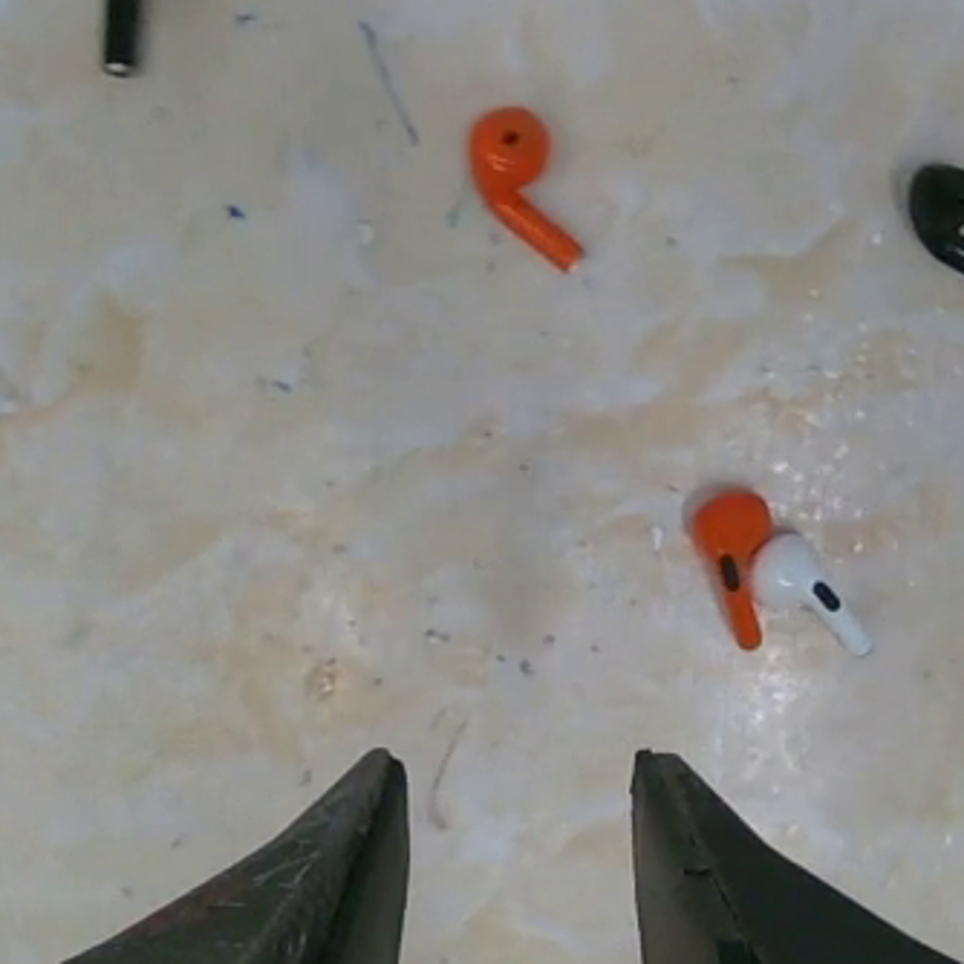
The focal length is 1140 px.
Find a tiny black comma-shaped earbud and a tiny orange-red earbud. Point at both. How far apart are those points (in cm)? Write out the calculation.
Tiny black comma-shaped earbud: pixel (948, 197), depth ≈ 21.2 cm
Tiny orange-red earbud: pixel (512, 145), depth ≈ 21.0 cm
Offset in the image plane ≈ 8.3 cm
Depth offset = 21.2 - 21.0 = 0.2 cm
Distance = sqrt(offset in the image plane^2 + depth offset^2) = sqrt(8.3^2 + 0.2^2) = 8.3 cm
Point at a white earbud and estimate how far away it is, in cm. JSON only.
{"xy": [789, 572], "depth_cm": 23.4}
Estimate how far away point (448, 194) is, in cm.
22.1
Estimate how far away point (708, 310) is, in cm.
22.7
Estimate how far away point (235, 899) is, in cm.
9.3
